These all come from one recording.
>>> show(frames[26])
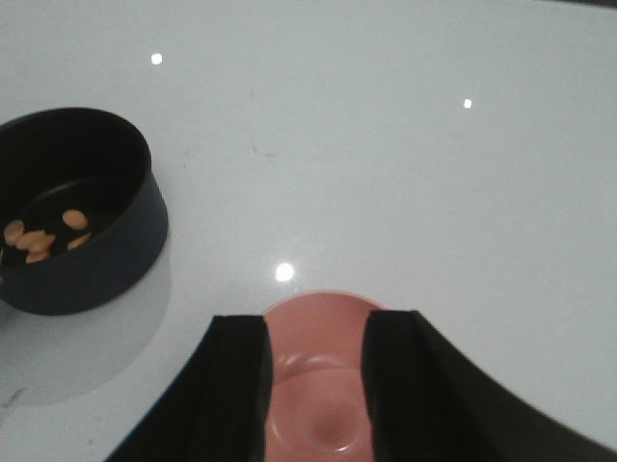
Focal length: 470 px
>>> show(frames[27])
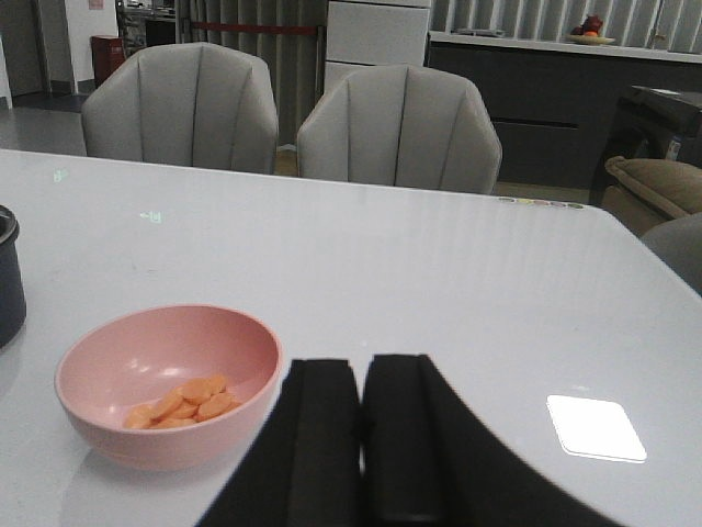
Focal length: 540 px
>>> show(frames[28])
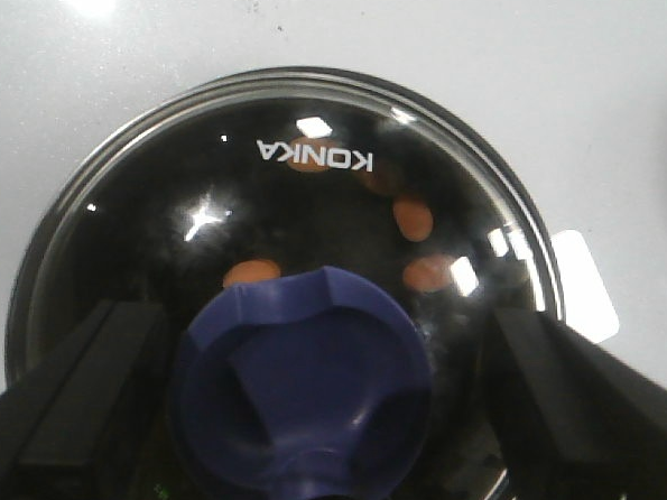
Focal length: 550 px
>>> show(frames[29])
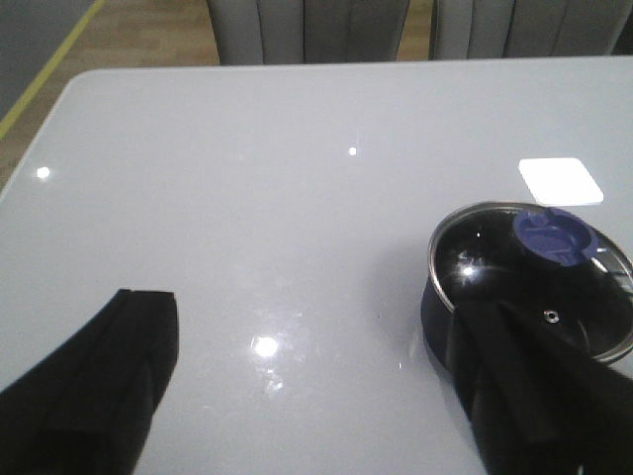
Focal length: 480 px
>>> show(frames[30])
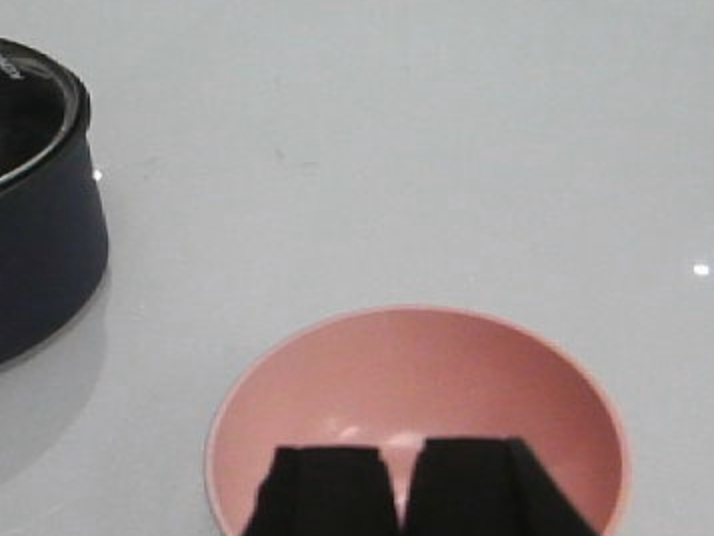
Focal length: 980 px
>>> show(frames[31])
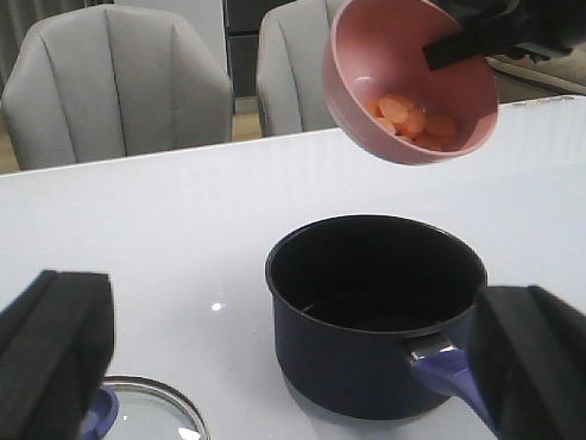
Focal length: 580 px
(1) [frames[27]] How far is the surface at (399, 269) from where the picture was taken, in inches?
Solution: about 24.4 inches
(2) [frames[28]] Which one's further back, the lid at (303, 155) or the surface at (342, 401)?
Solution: the lid at (303, 155)
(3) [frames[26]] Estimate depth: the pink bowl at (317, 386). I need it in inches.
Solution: about 13.6 inches
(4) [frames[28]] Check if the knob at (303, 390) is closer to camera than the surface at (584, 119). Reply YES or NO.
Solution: YES
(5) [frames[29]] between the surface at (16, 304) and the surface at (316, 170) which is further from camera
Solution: the surface at (316, 170)
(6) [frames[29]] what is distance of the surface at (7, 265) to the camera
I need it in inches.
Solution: about 20.5 inches
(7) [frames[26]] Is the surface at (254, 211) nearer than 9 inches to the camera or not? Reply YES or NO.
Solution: NO
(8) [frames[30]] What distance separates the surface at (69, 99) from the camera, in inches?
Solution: about 17.5 inches
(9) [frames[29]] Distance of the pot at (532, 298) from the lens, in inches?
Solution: about 14.8 inches
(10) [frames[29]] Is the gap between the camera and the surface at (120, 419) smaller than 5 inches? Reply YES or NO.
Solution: YES
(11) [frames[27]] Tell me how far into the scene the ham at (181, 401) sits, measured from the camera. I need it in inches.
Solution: about 14.4 inches
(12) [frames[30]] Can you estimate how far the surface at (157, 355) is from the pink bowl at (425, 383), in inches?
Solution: about 5.1 inches
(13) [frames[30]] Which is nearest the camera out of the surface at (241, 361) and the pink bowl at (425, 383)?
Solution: the pink bowl at (425, 383)
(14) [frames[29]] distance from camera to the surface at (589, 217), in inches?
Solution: about 22.6 inches
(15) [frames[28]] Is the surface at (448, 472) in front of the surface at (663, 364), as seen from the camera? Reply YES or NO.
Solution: YES
